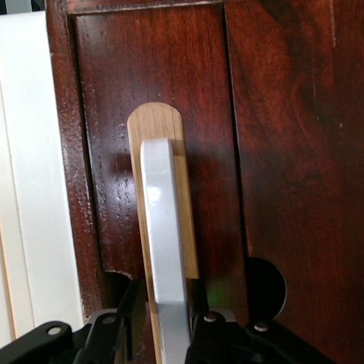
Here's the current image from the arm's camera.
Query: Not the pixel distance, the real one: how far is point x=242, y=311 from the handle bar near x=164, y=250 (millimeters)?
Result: 69mm
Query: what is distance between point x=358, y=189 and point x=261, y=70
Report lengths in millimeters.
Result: 84mm
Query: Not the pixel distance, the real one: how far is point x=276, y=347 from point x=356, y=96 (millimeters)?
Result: 133mm
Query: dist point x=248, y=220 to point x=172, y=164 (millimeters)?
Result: 59mm
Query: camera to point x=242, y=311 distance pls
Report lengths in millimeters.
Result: 164mm
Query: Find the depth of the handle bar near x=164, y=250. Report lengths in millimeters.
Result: 130mm
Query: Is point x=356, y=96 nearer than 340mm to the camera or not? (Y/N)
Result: Y
